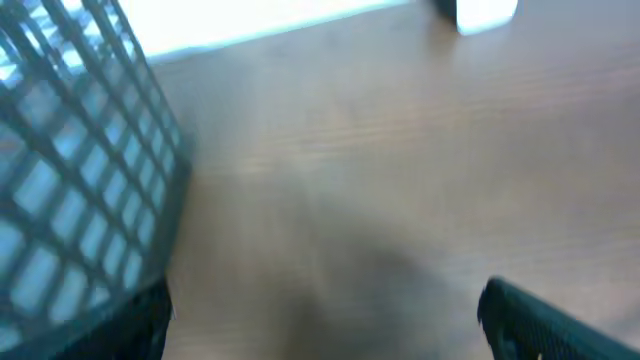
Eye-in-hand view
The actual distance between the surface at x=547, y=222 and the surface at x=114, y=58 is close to 0.344 metres.
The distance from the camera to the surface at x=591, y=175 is 0.267 metres.
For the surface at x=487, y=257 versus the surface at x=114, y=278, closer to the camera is the surface at x=114, y=278.
